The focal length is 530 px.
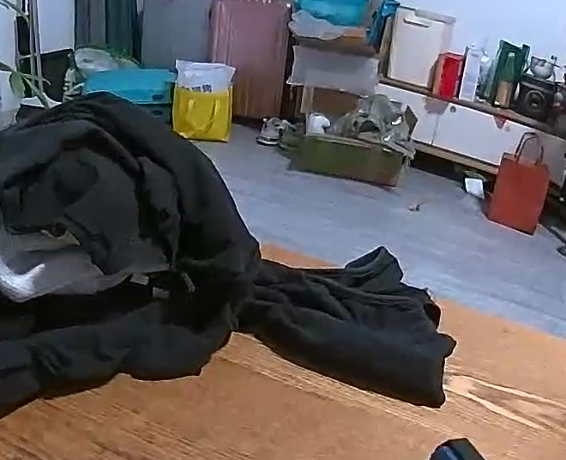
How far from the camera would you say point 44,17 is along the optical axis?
2.553 meters

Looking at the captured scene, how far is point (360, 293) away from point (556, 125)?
175.8cm

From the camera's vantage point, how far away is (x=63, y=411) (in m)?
0.359

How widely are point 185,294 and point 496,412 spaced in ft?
1.016

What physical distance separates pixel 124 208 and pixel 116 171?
32mm

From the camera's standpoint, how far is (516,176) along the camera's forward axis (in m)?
1.966

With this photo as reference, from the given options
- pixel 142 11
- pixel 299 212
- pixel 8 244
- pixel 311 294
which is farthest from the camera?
pixel 142 11

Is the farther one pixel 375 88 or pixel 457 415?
pixel 375 88

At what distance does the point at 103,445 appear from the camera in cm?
33.8

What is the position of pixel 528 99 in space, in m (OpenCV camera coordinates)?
(1.154, -0.617, 2.184)

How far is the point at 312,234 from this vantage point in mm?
1711

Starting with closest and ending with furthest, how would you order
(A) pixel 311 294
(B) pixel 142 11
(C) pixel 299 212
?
1. (A) pixel 311 294
2. (C) pixel 299 212
3. (B) pixel 142 11

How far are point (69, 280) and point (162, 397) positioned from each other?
0.123 m

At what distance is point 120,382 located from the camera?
0.403m

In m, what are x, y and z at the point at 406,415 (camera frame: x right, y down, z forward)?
(0.109, 0.156, 0.419)

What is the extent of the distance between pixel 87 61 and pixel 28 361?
2.827m

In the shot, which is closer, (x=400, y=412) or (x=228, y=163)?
(x=400, y=412)

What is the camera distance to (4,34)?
2.378 meters

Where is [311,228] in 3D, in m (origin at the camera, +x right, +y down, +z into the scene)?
(0.097, -0.005, 1.750)

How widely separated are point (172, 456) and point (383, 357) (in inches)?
7.97

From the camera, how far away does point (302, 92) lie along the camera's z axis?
92.81 inches

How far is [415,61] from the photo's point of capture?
2274mm

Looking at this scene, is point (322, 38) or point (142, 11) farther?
point (142, 11)
